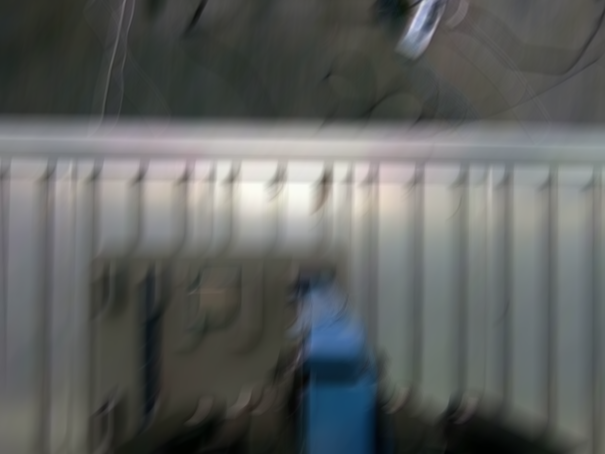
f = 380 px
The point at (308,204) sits 327 mm from the camera.
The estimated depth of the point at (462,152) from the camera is 331 mm.
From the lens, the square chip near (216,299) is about 305 mm away.
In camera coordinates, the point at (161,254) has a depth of 313 mm.
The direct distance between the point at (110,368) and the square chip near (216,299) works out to 109 mm.
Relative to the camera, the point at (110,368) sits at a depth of 312 mm.
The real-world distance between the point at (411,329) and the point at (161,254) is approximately 224 mm.
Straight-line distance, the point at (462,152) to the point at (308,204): 144 mm.
